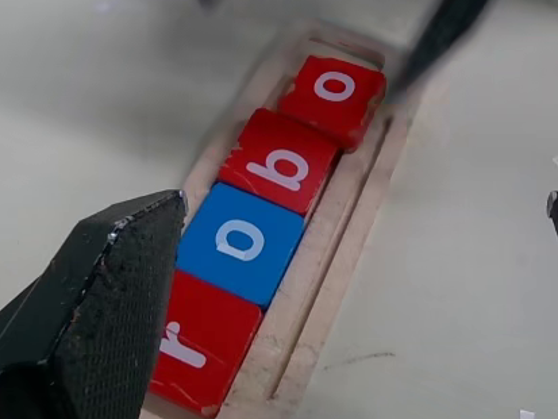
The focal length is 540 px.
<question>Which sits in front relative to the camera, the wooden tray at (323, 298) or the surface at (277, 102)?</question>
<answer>The wooden tray at (323, 298).</answer>
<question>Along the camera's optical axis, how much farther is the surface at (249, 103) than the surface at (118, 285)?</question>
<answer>Roughly 4.5 inches.</answer>
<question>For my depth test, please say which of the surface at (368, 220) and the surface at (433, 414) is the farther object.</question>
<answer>The surface at (368, 220).</answer>
